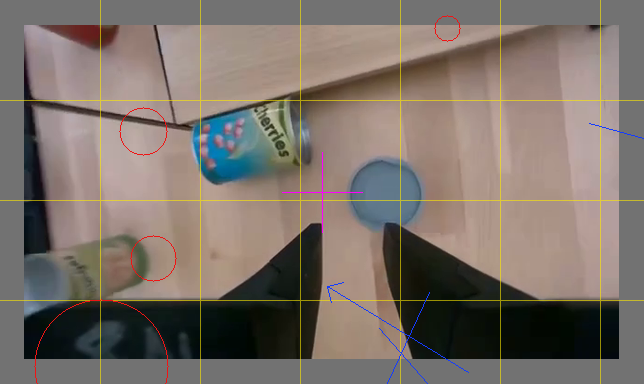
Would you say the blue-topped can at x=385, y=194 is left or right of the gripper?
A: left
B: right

B

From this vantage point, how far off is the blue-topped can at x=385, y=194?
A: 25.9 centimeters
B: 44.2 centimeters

A

